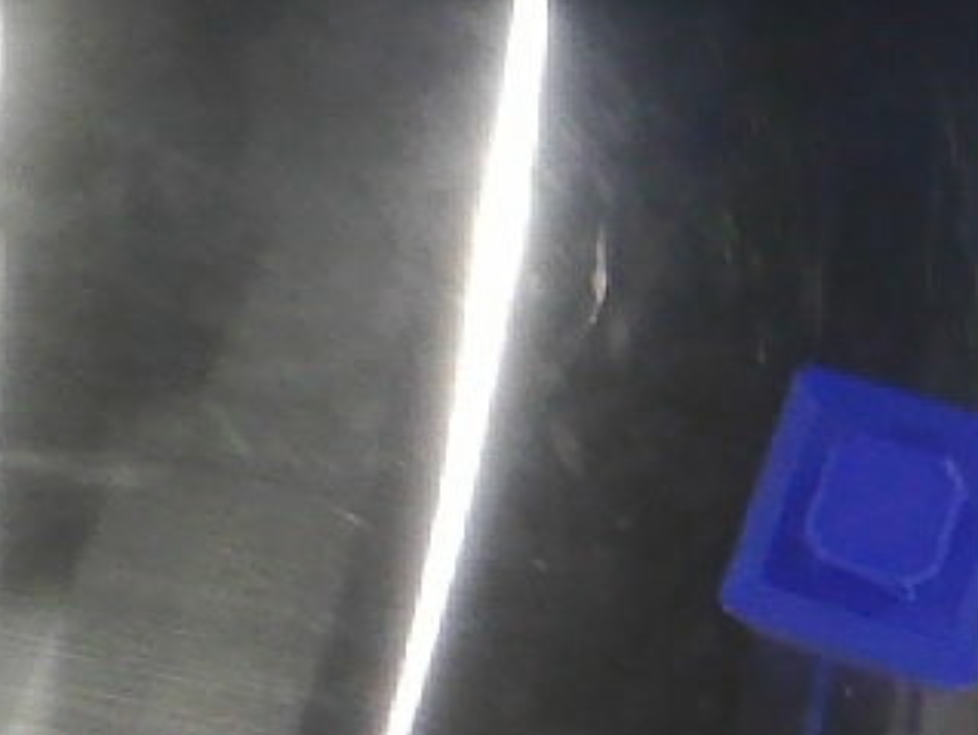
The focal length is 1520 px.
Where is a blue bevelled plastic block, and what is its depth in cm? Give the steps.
Position in the image: (896, 502)
Opposite edges: (844, 662), (926, 401)
Span in pixels = √((926 - 844)² + (662 - 401)²) = 274 px
True span ≈ 4.6 cm
Distance from the camera = focal length × true span / span in pixels = 1520 × 4.6 / 274 = 25.5 cm
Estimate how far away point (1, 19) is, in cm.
37.6
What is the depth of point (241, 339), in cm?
35.0
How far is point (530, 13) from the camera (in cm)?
36.1
